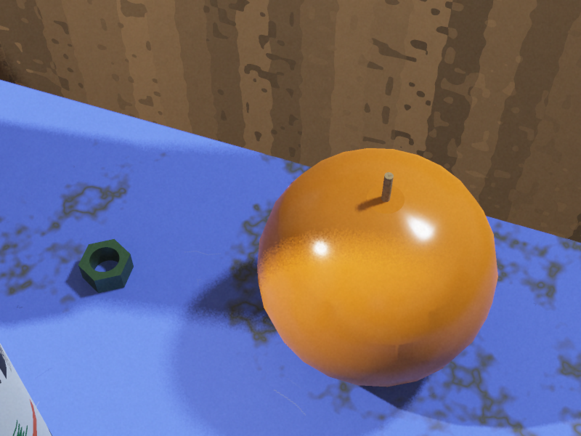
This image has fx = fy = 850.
[INFO] the nut near (100, 256) camera distance: 308 millimetres
[INFO] distant one of the spot at pixel (294, 304), the spot at pixel (171, 218): the spot at pixel (171, 218)
[INFO] farther from camera (the spot at pixel (474, 240) vs the spot at pixel (102, 276)): the spot at pixel (102, 276)
[INFO] depth to the spot at pixel (259, 266): 261 millimetres
[INFO] point-to-point distance the spot at pixel (474, 240)–the nut near (100, 256): 137 millimetres
